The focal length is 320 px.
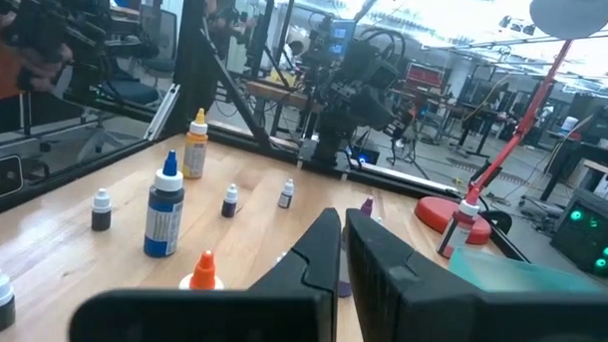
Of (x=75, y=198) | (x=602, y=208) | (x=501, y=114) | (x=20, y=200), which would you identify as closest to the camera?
(x=20, y=200)

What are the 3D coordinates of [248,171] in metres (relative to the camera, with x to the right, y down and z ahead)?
(-0.112, 0.000, 0.659)

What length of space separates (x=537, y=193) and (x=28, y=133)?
553.5 cm

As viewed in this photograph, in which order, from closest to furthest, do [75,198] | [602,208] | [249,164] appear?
1. [75,198]
2. [249,164]
3. [602,208]

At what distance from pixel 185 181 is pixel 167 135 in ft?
0.810

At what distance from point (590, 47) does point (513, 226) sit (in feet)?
7.353

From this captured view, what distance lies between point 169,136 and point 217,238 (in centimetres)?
41.1

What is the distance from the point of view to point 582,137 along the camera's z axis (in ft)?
11.473

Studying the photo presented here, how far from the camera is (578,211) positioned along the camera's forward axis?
2947 mm

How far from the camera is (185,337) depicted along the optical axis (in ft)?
0.120

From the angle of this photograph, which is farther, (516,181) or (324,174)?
(516,181)

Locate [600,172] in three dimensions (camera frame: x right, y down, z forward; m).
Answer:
(2.820, 0.019, 3.071)

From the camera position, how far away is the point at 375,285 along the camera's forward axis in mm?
71

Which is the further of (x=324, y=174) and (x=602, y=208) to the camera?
(x=602, y=208)

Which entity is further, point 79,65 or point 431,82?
point 431,82

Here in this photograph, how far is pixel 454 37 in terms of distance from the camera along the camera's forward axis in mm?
4448

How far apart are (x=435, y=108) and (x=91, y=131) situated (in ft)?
14.253

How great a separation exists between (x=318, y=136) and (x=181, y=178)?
0.468m

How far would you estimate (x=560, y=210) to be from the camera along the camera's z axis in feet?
12.381

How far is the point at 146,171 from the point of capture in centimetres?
54.2

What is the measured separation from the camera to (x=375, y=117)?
54.7 centimetres

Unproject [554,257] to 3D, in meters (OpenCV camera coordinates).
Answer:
(2.197, 0.760, 2.824)

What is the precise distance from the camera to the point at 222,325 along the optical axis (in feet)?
0.117
